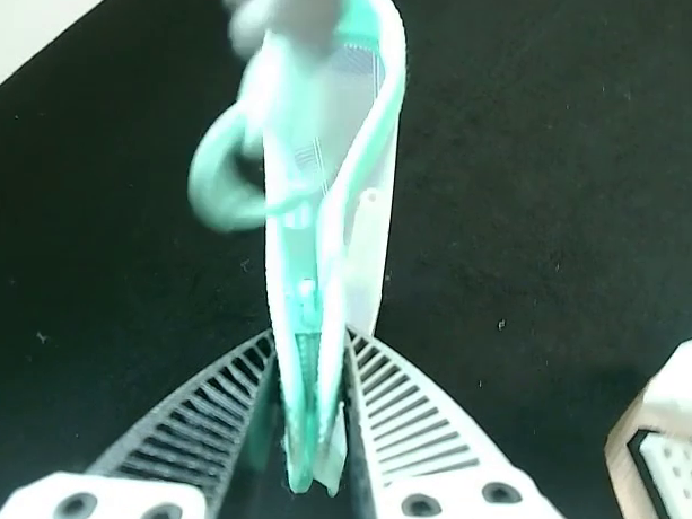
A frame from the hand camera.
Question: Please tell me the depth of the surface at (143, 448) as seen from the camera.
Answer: 8.7 cm.

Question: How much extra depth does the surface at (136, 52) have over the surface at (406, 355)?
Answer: 6.5 cm.

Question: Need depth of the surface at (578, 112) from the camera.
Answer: 34.1 cm.

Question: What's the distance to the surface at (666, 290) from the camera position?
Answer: 31.1 cm.

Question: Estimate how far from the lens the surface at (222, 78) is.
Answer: 36.0 cm.

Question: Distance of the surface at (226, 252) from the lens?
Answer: 32.6 cm.

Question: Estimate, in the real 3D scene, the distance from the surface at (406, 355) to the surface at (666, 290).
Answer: 16.0 cm.

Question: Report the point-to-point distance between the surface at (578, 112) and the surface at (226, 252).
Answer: 24.7 cm.

